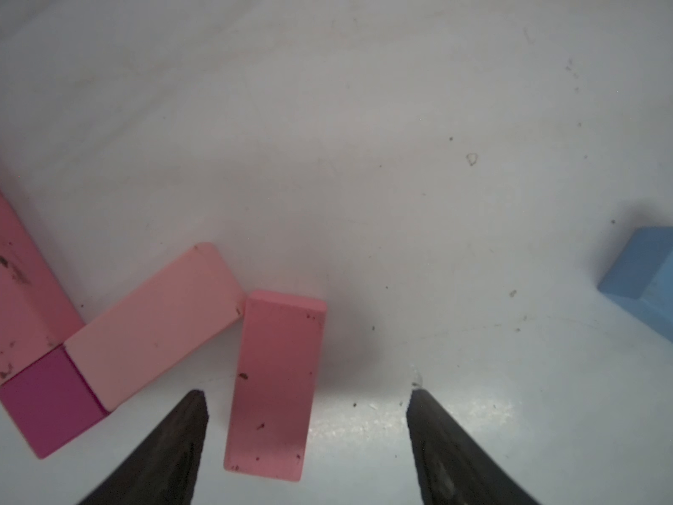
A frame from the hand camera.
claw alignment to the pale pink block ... left 54 mm, up 20 mm
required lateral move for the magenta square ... left
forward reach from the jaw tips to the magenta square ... 6 mm
